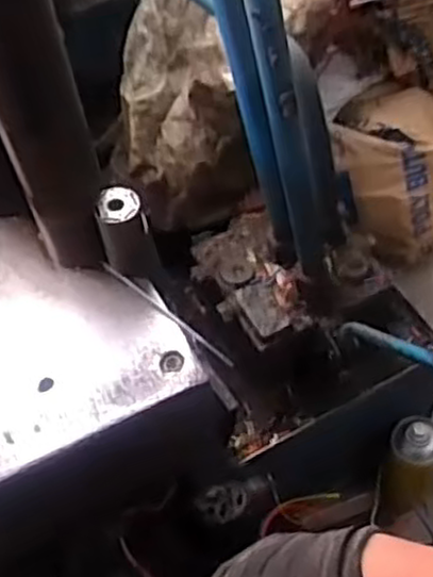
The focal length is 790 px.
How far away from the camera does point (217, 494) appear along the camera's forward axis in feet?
2.587

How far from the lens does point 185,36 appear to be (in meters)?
0.883

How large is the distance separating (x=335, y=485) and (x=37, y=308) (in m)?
0.520

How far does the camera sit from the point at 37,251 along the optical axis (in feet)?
2.447

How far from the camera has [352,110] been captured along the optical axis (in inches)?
47.51

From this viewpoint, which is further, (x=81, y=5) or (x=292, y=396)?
(x=81, y=5)

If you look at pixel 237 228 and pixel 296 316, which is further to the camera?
pixel 237 228

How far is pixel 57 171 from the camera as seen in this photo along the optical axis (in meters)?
0.646

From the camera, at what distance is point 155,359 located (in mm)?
660

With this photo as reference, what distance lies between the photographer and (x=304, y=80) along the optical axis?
0.724 metres

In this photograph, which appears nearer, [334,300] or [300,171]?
[300,171]

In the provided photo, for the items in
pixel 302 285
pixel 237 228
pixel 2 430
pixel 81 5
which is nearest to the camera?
pixel 2 430

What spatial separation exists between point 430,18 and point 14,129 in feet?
2.532

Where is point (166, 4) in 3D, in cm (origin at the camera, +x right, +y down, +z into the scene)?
(-5.0, -29.6, 88.2)

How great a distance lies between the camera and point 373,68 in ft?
3.955

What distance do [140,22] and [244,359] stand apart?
37.3cm

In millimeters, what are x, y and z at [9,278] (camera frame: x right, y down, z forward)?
(-182, -7, 724)

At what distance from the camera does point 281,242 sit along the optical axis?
784 millimetres

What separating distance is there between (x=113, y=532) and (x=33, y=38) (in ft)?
1.761

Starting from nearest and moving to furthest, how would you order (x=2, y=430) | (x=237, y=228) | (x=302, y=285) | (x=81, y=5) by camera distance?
(x=2, y=430), (x=302, y=285), (x=237, y=228), (x=81, y=5)

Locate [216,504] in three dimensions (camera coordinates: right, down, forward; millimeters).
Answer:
(-1, 222, 794)

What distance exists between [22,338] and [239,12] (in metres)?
0.314

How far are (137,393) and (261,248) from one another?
0.832 feet
